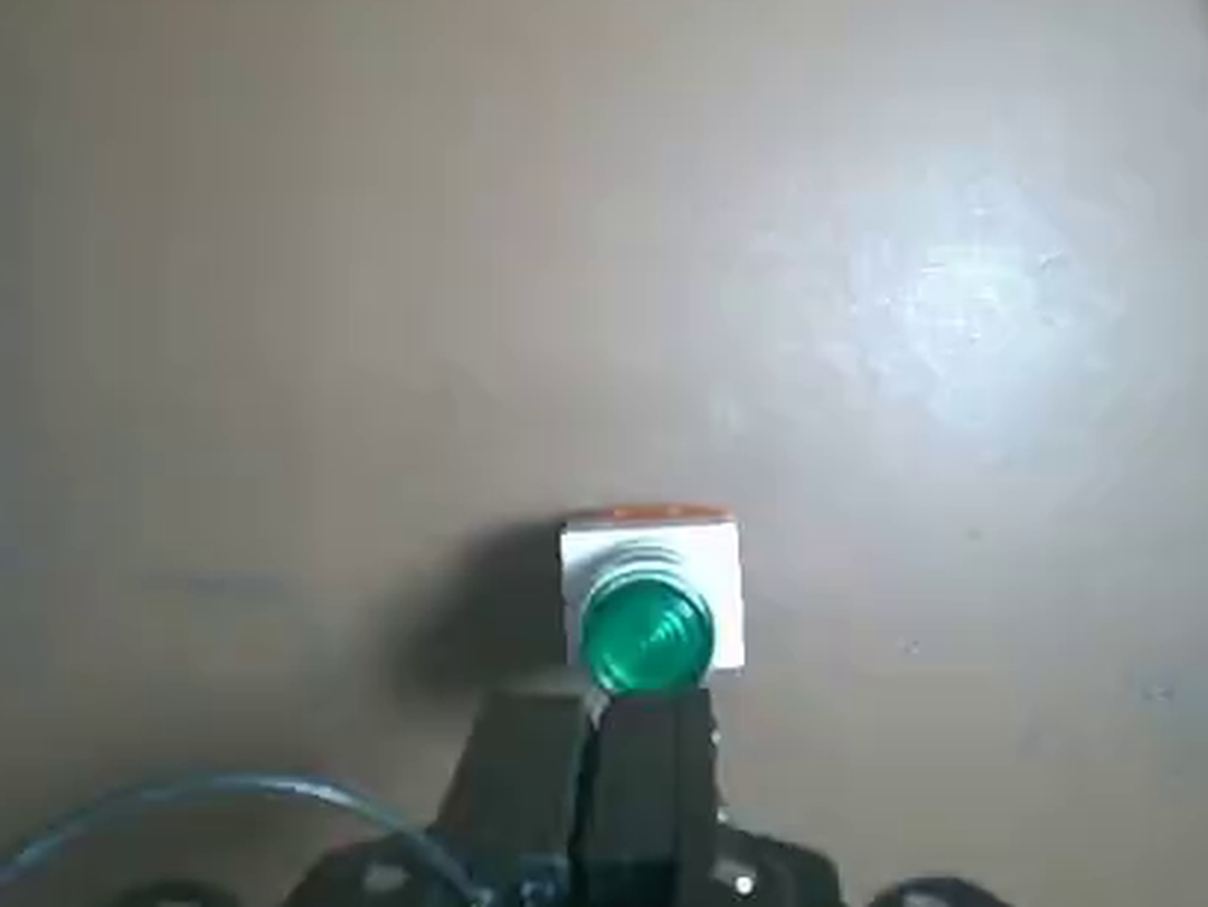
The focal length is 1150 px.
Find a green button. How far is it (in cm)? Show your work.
Location: (648, 627)
Opposite edges: (580, 633), (713, 633)
Apparent size = 713 - 580 = 133 px
Actual size: about 2.4 cm
Distance = focal length * actual size / apparent size = 1150 * 2.4 / 133 = 20.8 cm
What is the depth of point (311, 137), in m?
0.28
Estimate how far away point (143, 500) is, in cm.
28.1
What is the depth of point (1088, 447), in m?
0.28
